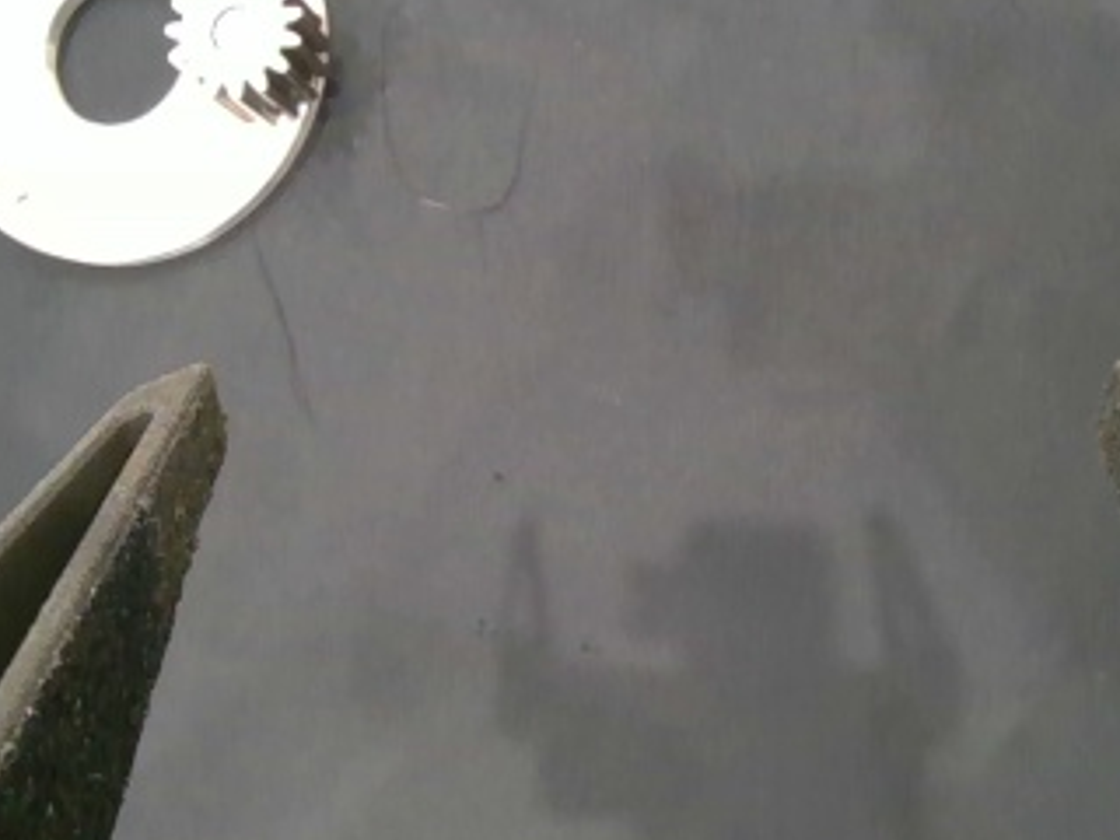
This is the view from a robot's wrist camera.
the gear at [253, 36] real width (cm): 3.8
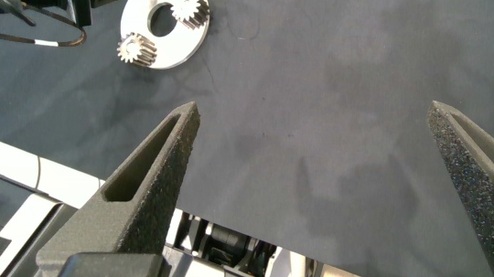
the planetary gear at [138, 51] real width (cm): 5.1
